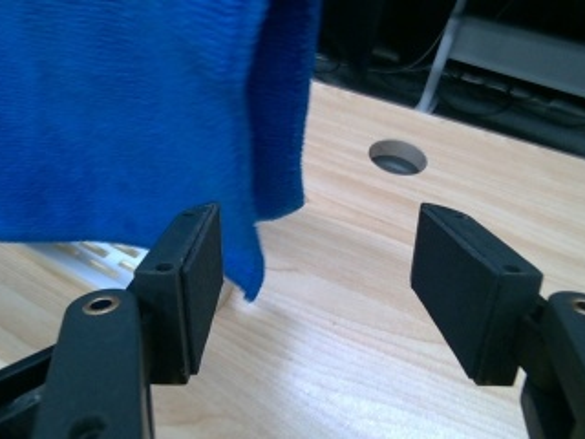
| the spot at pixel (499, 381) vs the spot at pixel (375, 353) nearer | the spot at pixel (499, 381) |
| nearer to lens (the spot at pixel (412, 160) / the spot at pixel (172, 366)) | the spot at pixel (172, 366) |
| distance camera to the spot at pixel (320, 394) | 0.199 m |
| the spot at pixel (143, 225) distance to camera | 0.188 m |
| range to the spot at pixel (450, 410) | 0.197 m |
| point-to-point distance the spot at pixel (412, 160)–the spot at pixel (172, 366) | 0.313 m |
